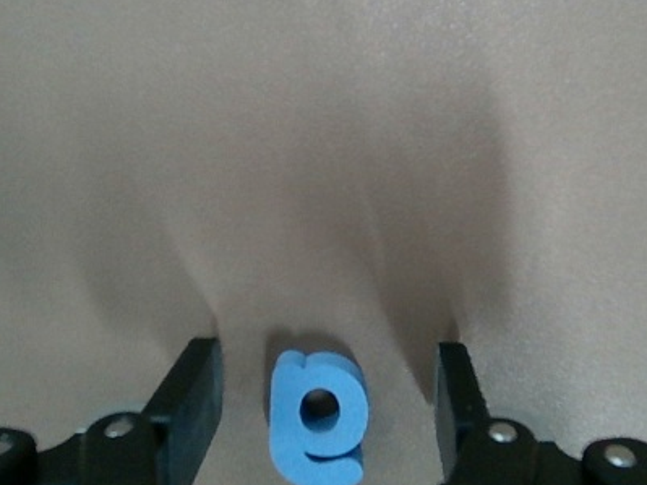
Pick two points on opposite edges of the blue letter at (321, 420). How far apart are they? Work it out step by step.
True size ~ 2.3 cm
Edge pixels: (271, 419), (367, 422)
Size in pixels = sqrt((367 - 271)**2 + (422 - 419)**2) = 96 px
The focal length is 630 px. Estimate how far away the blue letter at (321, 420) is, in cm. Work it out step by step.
Depth = focal length * true size / size in pixels = 630 * 2.3 / 96 = 15.1 cm
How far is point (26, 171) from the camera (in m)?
0.152
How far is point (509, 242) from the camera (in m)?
0.152
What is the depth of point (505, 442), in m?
0.111
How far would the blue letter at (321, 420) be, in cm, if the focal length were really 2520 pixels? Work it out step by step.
Depth = focal length * true size / size in pixels = 2520 * 2.3 / 96 = 60.4 cm
